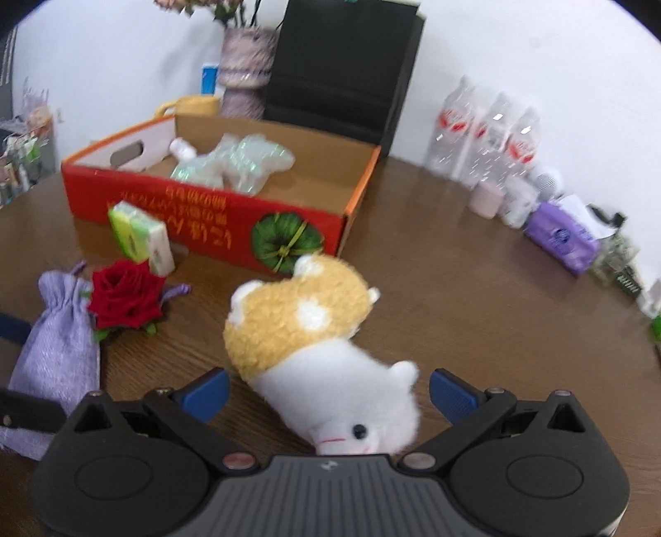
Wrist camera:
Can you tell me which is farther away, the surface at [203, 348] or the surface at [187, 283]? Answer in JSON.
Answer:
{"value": "surface at [187, 283]"}
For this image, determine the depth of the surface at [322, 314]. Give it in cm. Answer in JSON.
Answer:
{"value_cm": 15.9}
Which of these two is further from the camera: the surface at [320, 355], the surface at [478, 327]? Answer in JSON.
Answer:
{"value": "surface at [478, 327]"}
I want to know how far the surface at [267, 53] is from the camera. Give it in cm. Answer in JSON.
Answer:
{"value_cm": 48.6}
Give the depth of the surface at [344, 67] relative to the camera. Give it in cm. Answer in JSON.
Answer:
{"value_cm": 42.9}
